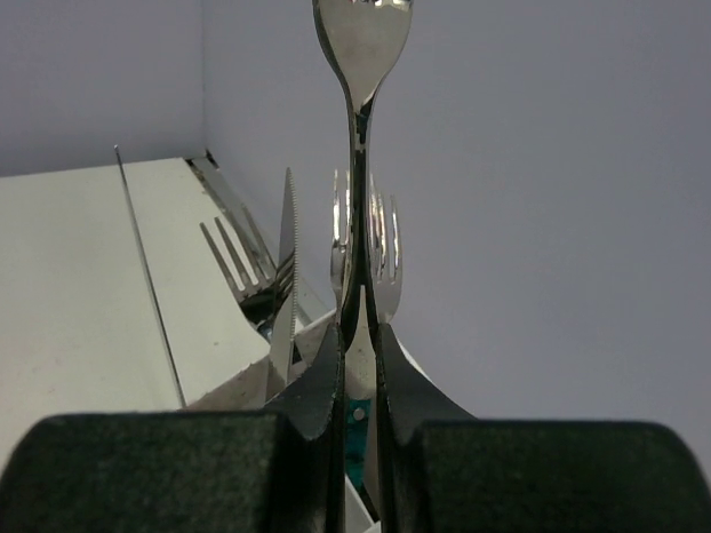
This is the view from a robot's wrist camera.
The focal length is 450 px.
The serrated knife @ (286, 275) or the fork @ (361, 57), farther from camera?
serrated knife
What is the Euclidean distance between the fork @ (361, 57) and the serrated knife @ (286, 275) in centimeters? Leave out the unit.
12.9
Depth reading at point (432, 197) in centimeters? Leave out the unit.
29.7
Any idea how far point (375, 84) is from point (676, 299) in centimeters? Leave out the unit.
16.6
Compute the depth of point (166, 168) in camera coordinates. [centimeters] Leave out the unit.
55.9
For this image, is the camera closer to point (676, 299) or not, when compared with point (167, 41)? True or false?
True
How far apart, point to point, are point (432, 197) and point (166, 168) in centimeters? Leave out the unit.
39.4
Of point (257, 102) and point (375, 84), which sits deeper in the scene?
point (257, 102)
